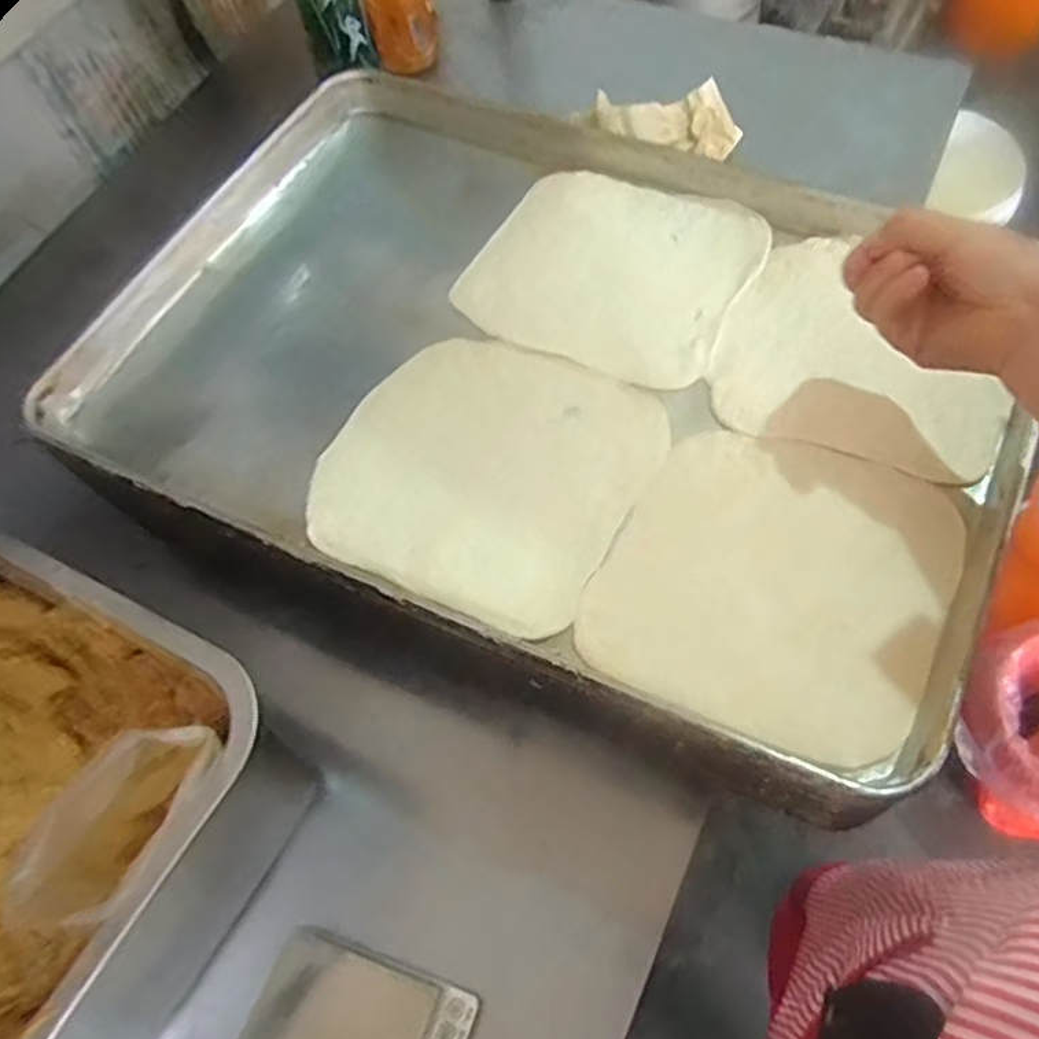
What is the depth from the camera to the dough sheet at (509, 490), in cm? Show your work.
Edge pixels: (349, 416), (617, 533)
Real size across the view ~ 18.7 cm
Size in the image = sqrt((617 - 349)**2 + (533 - 416)**2) = 292 px
Focal length ~ 780 px
Depth = focal length * real size / size in the image = 780 * 18.7 / 292 = 50.0 cm
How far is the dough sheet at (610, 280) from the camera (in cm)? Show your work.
Edge pixels: (448, 296), (772, 235)
Real size across the view ~ 24.0 cm
Size in the image = sqrt((772 - 448)**2 + (296 - 235)**2) = 330 px
Depth = focal length * real size / size in the image = 780 * 24.0 / 330 = 56.7 cm
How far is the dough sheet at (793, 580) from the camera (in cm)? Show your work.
Edge pixels: (616, 536), (937, 650)
Real size across the view ~ 20.0 cm
Size in the image = sqrt((937 - 616)**2 + (650 - 536)**2) = 341 px
Depth = focal length * real size / size in the image = 780 * 20.0 / 341 = 45.7 cm
